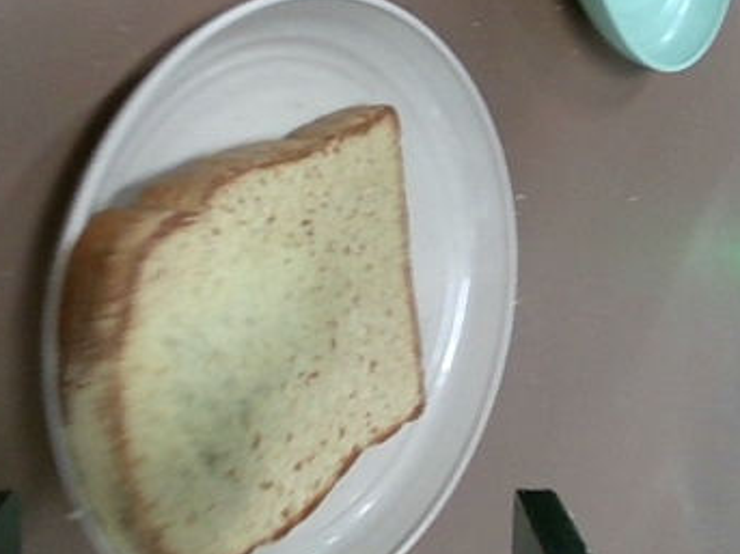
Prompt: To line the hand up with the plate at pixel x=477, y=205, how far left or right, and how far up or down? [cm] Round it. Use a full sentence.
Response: The alignment correction needed for the plate in the end effector's frame is 7 centimetres to the right and 4 centimetres up.

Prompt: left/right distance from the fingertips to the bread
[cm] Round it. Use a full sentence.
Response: The left/right displacement of the bread relative to the tool tip is 1 centimetre to the left.

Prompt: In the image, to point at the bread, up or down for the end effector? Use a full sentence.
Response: In the camera picture, the jaws need to travel toward the bread by going up.

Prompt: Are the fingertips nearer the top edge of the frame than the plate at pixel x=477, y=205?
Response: No.

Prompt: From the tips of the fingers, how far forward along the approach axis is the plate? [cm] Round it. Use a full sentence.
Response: In the pointing direction, the distance still to close between the jaws and the plate is 17 centimetres.

